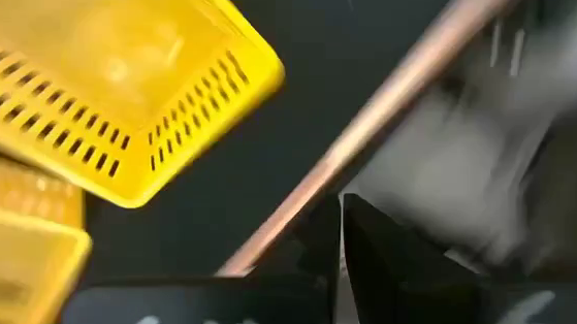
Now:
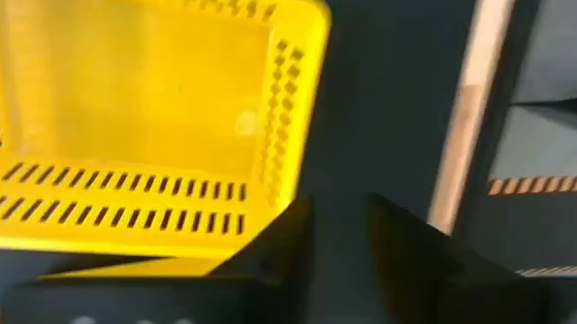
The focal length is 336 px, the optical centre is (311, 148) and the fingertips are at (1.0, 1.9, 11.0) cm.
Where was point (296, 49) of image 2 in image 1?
[244, 73]
